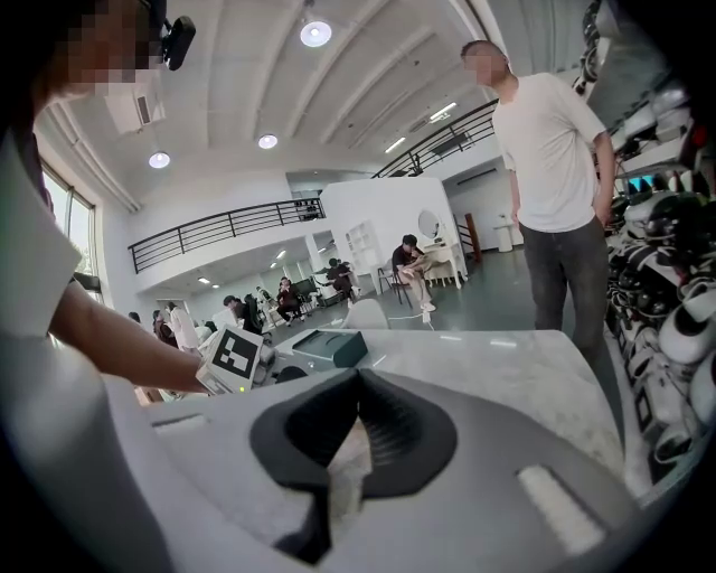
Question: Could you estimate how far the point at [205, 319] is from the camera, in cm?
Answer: Estimated at 531.6 centimeters.

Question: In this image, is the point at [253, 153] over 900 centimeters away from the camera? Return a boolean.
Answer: False

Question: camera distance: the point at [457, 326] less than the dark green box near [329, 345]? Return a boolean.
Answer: False

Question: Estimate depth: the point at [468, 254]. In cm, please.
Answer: About 454.7 centimeters from the camera.

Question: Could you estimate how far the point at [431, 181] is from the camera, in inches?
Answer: That's 116.7 inches.

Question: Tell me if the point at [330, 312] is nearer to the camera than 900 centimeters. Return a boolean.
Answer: True

